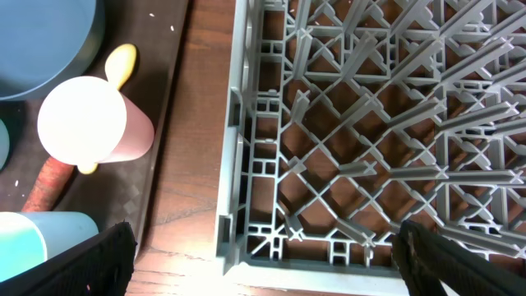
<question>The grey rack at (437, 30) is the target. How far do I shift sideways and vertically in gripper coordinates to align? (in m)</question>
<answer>0.192 metres right / 0.068 metres up</answer>
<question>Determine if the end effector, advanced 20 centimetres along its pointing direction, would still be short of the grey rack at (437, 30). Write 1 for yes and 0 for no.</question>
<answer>1</answer>
